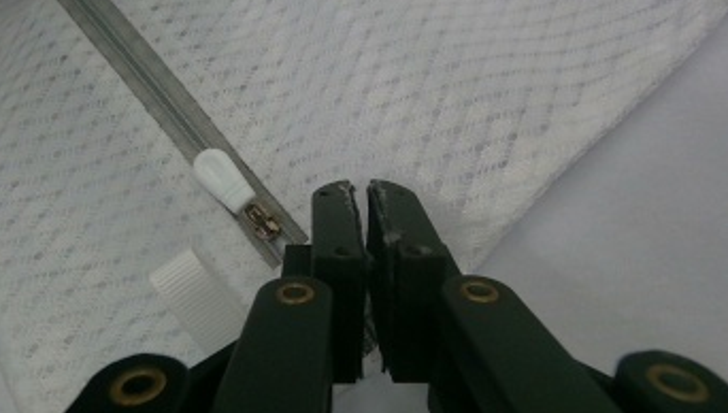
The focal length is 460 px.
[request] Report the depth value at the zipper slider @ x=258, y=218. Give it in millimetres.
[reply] 106 millimetres
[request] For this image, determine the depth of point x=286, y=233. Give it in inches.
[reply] 4.1 inches
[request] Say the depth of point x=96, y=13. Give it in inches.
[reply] 6.6 inches
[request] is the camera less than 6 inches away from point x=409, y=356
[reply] Yes
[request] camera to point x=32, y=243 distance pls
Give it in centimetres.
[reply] 12.1 centimetres
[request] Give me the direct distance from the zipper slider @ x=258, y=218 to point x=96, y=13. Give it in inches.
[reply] 4.8 inches
